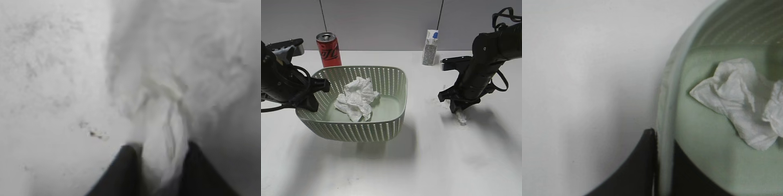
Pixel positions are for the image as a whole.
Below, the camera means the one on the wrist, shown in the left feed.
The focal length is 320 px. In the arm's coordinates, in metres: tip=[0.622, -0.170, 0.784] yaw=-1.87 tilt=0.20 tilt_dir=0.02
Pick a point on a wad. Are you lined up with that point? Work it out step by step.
Wad: pixel (174, 70)
Going straight down, the gripper lands at: (159, 170)
Offset right in the image ≈ 0.006 m
Offset up in the image ≈ 0.039 m
Image right, in the arm's axes = (cos(yaw), sin(yaw)) = (cos(-1.87), sin(-1.87)) = (-0.295, -0.956)
Image up, in the arm's axes = (-sin(yaw), cos(yaw)) = (0.956, -0.295)
Move = offset right × image right + offset up × image up = 0.006 × (-0.295, -0.956) + 0.039 × (0.956, -0.295) = (0.036, -0.017) m
Goal = tip + move = (0.622, -0.170) + (0.036, -0.017) = (0.658, -0.187) m
Distance to move = √(0.036² + (-0.017)²) = 0.040 m
Lined up (within 0.02 m)? 0.040 ≥ 0.02, so no
